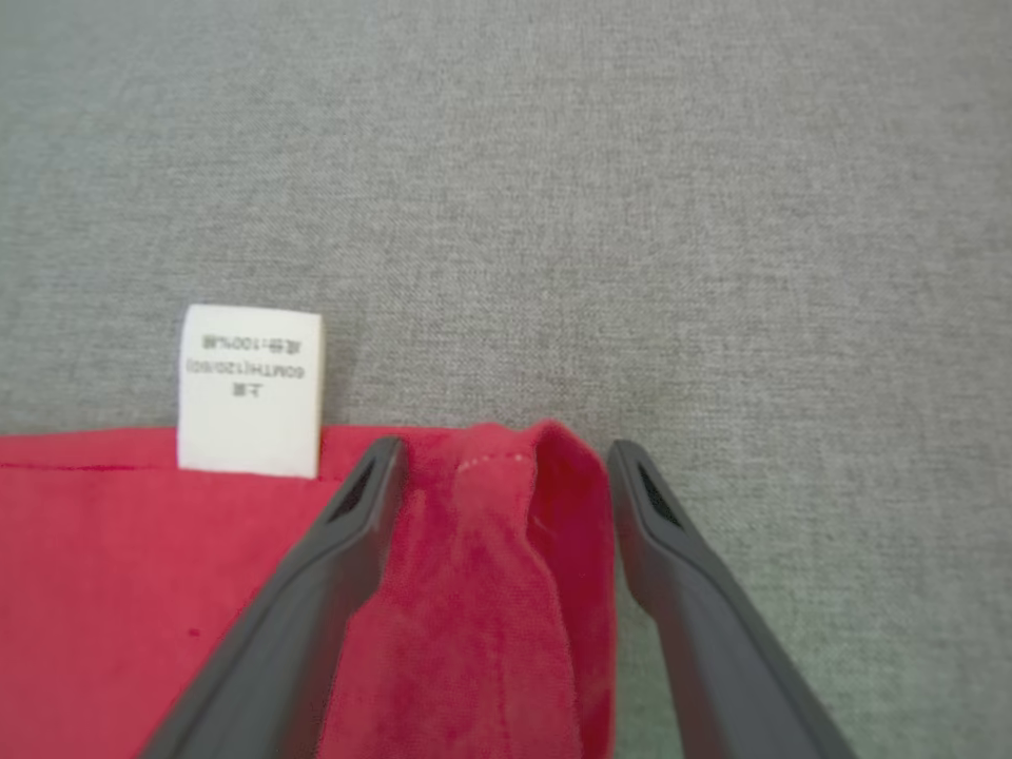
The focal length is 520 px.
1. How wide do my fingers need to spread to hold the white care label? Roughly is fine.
3 cm.
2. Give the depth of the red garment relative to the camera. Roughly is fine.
10 cm.
